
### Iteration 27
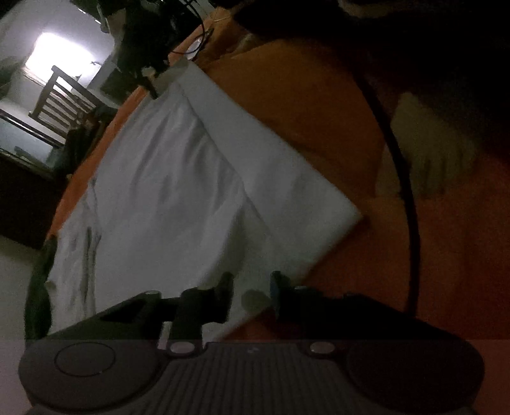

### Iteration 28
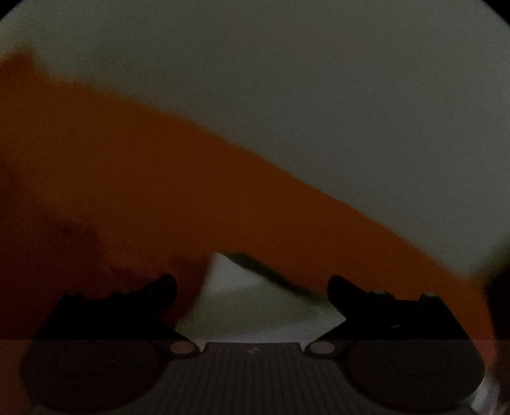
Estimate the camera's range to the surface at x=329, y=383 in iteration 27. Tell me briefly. Its depth is about 4.9 centimeters.
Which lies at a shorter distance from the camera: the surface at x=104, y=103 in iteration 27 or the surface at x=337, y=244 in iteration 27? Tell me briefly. The surface at x=337, y=244 in iteration 27 sits closer.
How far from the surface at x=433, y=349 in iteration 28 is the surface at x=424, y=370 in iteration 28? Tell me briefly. Close to 1.1 centimeters.
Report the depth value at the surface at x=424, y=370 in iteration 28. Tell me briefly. 4.3 centimeters or so.
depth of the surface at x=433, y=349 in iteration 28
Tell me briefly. Its depth is about 5.0 centimeters.
